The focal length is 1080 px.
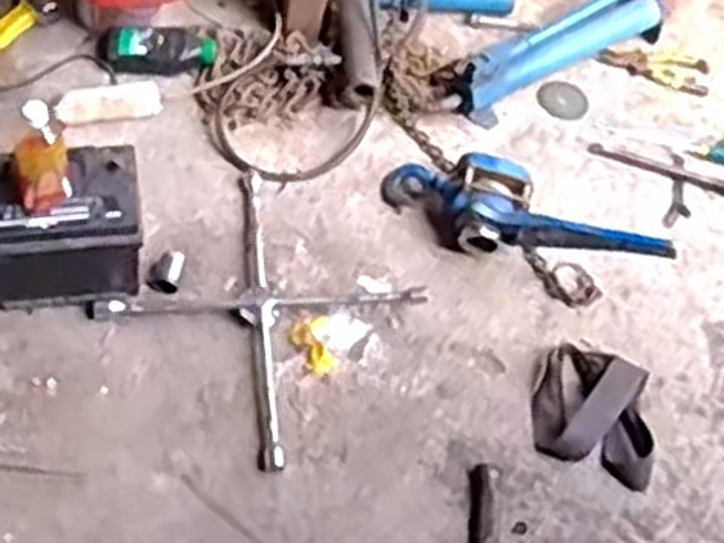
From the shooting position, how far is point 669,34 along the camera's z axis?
2.18 metres

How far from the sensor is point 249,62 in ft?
6.32

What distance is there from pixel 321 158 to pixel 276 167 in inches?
3.30

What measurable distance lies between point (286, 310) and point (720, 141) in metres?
0.89

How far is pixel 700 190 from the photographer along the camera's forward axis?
2.00 m

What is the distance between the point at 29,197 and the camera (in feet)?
4.74

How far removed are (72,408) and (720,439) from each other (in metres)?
0.97

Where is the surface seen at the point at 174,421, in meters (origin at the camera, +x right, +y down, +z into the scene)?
(-0.274, 0.216, 1.577)

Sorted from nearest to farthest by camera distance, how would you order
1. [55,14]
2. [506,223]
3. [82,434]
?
[82,434], [506,223], [55,14]

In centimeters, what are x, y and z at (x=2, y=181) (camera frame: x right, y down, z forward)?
(-52.1, -12.8, 151.4)

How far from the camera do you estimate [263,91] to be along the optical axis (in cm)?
190.6

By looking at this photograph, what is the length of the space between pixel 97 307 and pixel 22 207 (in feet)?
0.76

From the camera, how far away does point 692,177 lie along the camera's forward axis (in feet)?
6.55

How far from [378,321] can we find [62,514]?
567 millimetres

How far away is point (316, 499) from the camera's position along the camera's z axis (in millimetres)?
1569

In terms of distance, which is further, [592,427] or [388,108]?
[388,108]

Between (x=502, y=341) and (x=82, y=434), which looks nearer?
(x=82, y=434)

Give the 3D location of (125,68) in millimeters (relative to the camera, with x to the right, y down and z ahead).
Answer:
(-419, -360, 1864)

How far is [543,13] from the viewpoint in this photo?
7.136 feet

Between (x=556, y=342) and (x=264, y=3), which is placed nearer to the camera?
(x=556, y=342)

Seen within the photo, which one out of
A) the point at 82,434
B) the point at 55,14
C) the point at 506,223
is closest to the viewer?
the point at 82,434

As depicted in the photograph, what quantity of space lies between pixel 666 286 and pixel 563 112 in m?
0.37

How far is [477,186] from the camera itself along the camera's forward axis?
1.78 m
